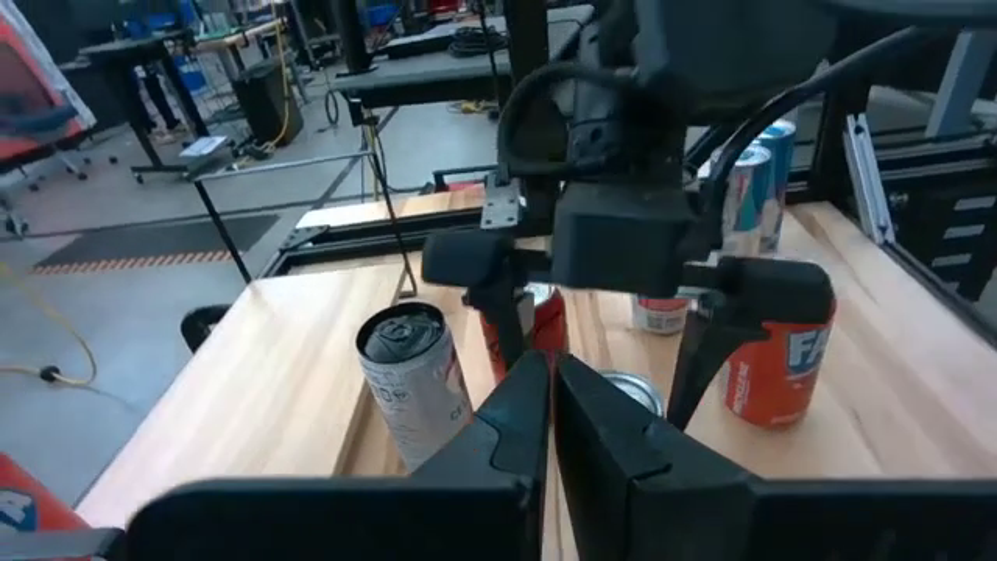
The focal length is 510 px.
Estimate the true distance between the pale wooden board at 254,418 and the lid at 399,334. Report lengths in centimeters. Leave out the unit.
20.2
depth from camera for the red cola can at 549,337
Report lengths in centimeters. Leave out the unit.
36.8
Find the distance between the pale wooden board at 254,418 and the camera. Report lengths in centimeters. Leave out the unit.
41.6
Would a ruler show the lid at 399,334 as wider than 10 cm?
No
